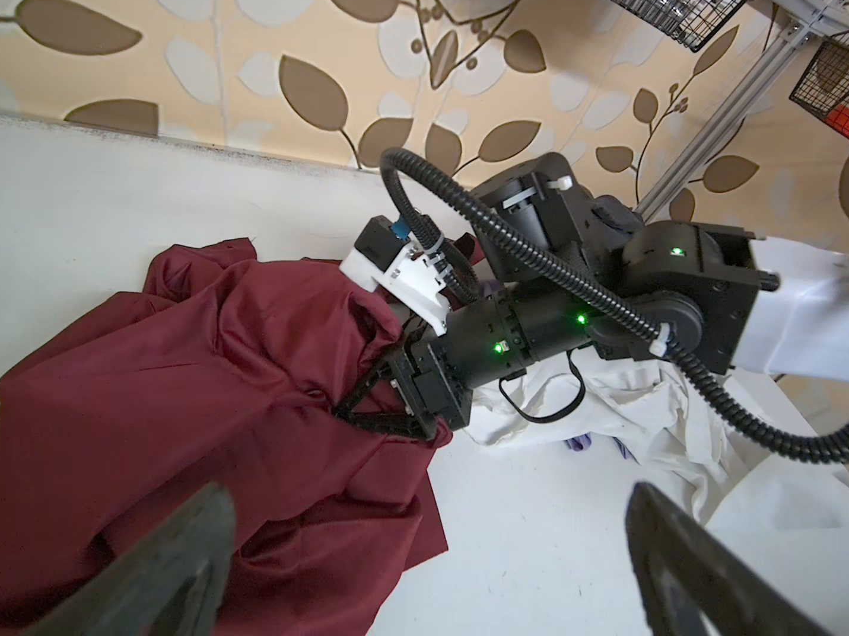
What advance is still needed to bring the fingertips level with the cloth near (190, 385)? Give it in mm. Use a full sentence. The forward offset of the cloth near (190, 385) from the gripper's fingertips along the tool axis is 162 mm.
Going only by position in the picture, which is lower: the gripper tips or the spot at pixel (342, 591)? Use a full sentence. In the picture, the spot at pixel (342, 591) appears lower than the gripper tips.
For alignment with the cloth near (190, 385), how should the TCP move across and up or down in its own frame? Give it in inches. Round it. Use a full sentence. To center the cloth near (190, 385) on the tool axis, the gripper moves 7 in left and 4 in down.
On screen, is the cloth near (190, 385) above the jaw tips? Yes.
